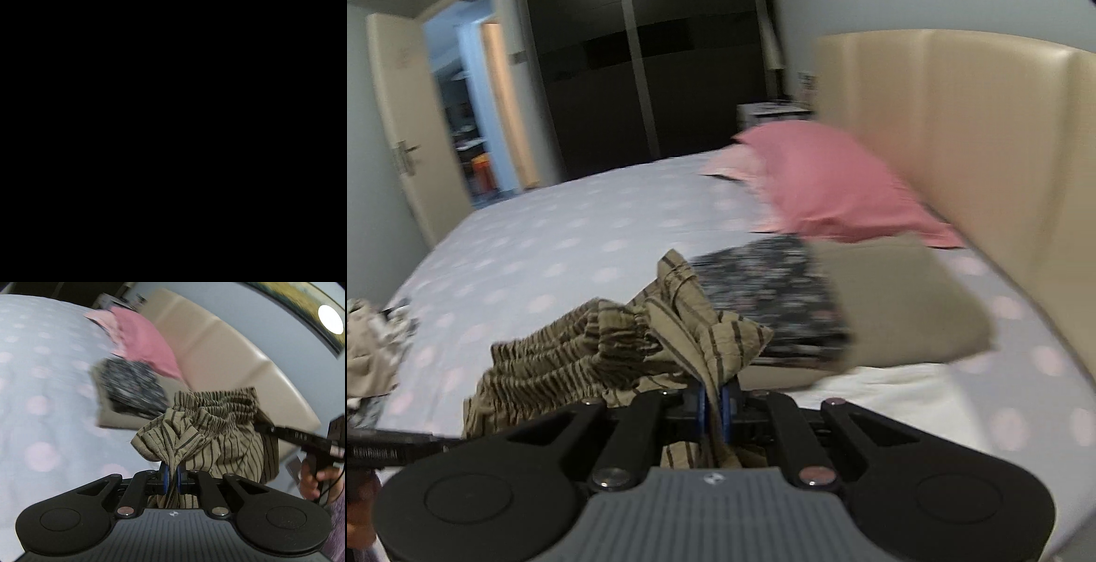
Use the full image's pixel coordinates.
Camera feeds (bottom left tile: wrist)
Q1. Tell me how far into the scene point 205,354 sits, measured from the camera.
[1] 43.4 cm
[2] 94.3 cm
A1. 2

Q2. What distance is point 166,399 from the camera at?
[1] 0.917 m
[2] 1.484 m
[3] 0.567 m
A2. 3

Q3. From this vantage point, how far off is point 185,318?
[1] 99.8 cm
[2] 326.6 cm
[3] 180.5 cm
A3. 1

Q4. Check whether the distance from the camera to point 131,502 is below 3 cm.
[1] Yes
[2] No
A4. 2

